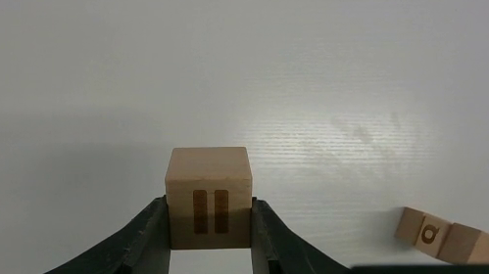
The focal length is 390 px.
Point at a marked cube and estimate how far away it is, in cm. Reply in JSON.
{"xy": [421, 229], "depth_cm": 32.1}
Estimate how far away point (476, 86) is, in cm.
35.0
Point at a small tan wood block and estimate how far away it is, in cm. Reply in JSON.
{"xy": [208, 178], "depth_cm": 13.3}
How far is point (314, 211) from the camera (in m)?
0.345
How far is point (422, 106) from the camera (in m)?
0.347
